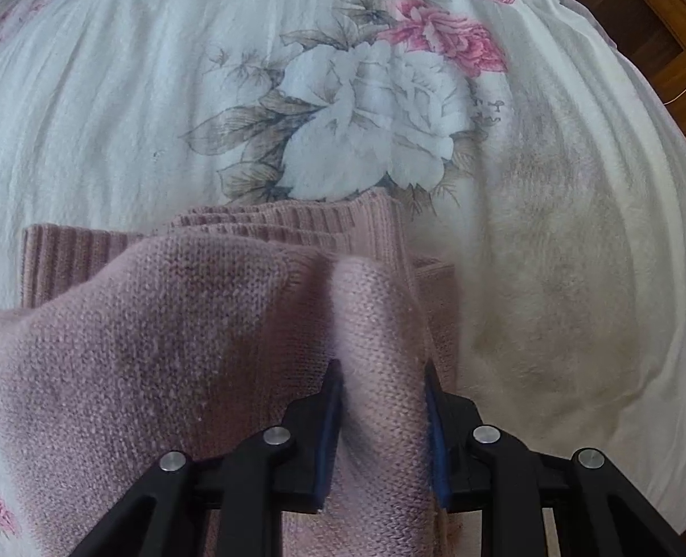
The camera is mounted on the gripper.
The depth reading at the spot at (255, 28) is 0.214 metres.
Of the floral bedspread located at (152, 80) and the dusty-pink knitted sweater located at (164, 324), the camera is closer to the dusty-pink knitted sweater.
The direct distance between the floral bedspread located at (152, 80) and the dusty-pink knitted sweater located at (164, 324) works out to 0.201 metres.
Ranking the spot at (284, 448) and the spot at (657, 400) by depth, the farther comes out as the spot at (657, 400).
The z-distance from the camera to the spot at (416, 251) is 0.193 metres.
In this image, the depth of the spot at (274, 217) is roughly 0.173 metres.
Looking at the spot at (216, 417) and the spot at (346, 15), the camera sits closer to the spot at (216, 417).
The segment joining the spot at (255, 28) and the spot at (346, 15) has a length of 0.075 metres.
